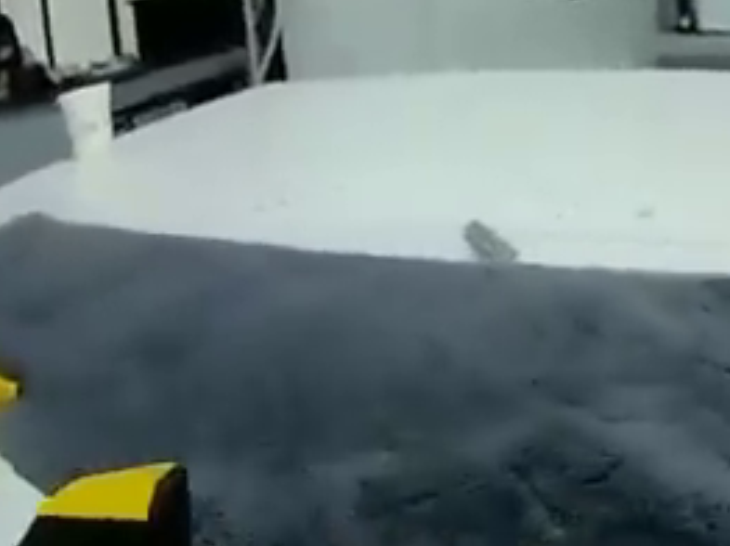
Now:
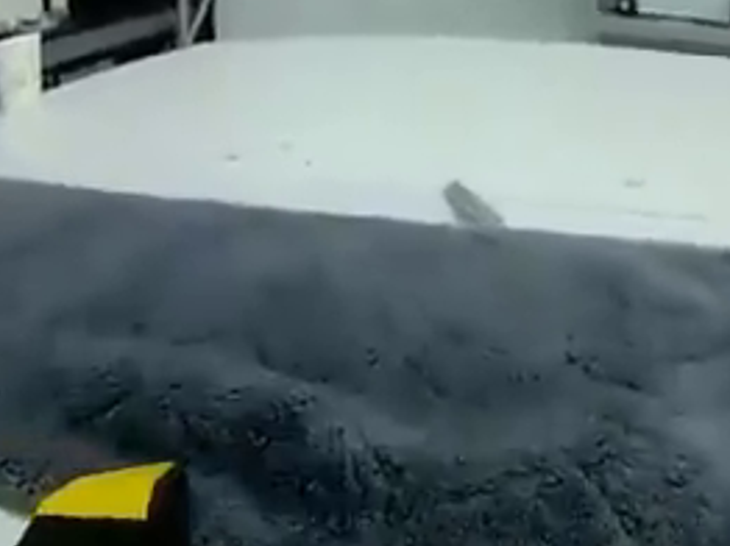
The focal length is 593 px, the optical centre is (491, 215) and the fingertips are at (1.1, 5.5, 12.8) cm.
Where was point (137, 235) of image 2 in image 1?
[194, 276]
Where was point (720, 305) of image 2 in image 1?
[700, 329]
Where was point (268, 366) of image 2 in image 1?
[293, 387]
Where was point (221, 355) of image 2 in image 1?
[255, 377]
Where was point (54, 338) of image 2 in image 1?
[117, 360]
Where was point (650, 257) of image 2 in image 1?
[638, 286]
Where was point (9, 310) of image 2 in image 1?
[78, 337]
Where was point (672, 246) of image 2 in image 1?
[657, 275]
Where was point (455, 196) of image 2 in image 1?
[473, 234]
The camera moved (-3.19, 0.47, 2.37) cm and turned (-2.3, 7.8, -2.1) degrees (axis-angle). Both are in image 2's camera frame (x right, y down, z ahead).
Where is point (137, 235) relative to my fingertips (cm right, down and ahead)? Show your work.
In image 1: (194, 276)
Lens distortion: too large to triangulate
Depth ~ 22.4 cm
Right of the camera ~ -15.3 cm
Down from the camera ~ 0.8 cm
From the fingertips = (right, down, depth) - fingertips = (-15.3, 0.8, 22.4) - (1.1, 5.5, 12.8) = (-16.4, -4.7, 9.6) cm
Would closing now pinch that exact spot? no
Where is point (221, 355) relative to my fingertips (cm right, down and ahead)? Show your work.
In image 1: (255, 377)
Lens distortion: large, but it has little effect on this depth
Without the rotation = (255, 377) rotated by (2.3, -7.8, 2.1) degrees = (153, 351)
Parallax in x = 153 - 221 = -68 px
Pixels from centre = 153 - 491 = -338 px
Depth = (focal length * move right - pixels from centre * move ahead) / parallax = (593 * (-3.19) - (-338) * 2.37) / (-68) = (-1891.67 - (-801.06)) / (-68) = -1090.61 / (-68) = 16.0 cm
Right of the camera ~ -8.0 cm
Down from the camera ~ 4.2 cm
From the fingertips = (right, down, depth) - fingertips = (-8.0, 4.2, 16.0) - (1.1, 5.5, 12.8) = (-9.1, -1.3, 3.2) cm
Would closing now pinch that exact spot? no
